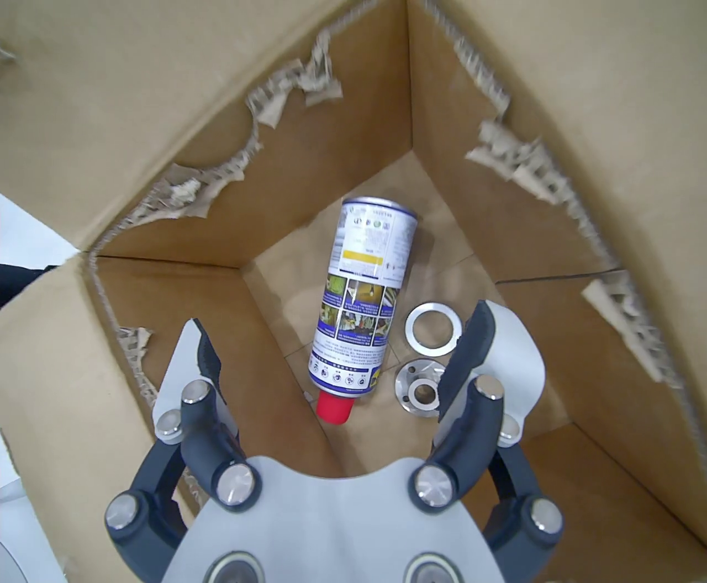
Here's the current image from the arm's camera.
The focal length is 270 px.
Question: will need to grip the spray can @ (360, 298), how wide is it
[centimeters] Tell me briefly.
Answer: The estimated width of the spray can @ (360, 298) is 6.1 centimeters.

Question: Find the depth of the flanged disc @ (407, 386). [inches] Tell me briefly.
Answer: In this image, the depth of the flanged disc @ (407, 386) is roughly 10.2 inches.

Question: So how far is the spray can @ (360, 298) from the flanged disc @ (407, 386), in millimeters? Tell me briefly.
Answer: The distance of the spray can @ (360, 298) from the flanged disc @ (407, 386) is about 109 millimeters.

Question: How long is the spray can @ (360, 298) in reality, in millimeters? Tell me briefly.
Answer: Tip to tip, the spray can @ (360, 298) measures about 198 millimeters.

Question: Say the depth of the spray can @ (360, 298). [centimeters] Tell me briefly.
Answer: Along the camera's viewing axis, the spray can @ (360, 298) is 21.2 centimeters out.

